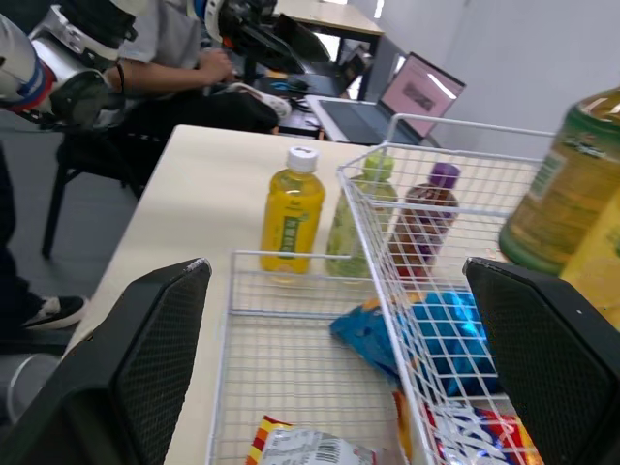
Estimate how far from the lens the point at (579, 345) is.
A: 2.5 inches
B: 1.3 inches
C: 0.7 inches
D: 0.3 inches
A
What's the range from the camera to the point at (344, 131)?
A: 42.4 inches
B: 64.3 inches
A
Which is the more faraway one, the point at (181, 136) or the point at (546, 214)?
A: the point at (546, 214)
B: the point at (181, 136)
B
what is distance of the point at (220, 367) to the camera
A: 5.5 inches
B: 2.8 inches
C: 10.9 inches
C
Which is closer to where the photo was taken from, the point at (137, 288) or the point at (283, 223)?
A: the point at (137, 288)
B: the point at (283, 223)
A
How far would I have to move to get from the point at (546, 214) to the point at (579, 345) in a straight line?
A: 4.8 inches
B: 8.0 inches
B
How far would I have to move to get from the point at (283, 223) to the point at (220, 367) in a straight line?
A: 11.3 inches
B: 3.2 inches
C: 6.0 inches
C
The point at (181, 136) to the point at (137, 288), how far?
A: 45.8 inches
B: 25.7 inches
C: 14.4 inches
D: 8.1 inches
B
